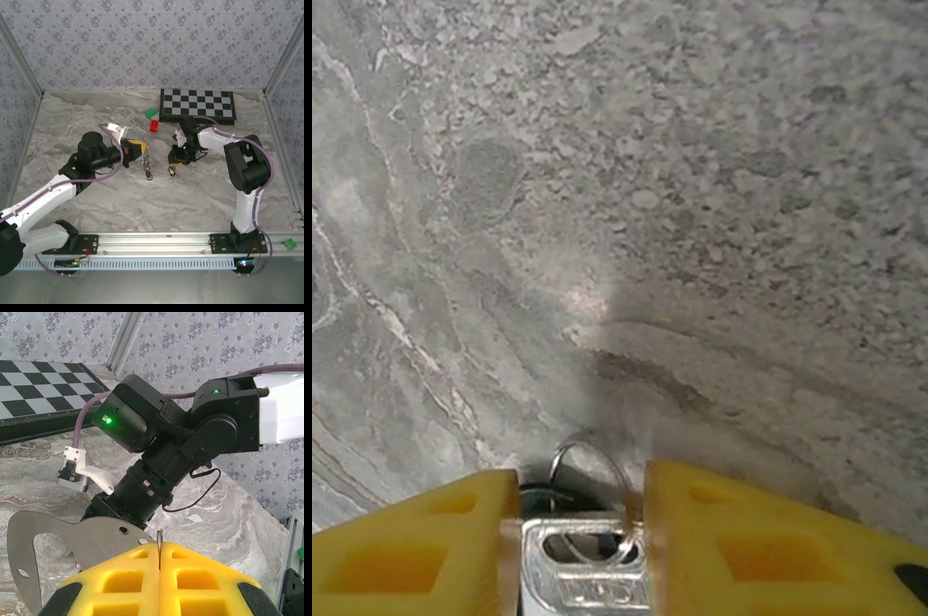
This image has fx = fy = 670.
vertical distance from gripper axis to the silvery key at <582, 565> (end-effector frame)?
down by 1.6 cm
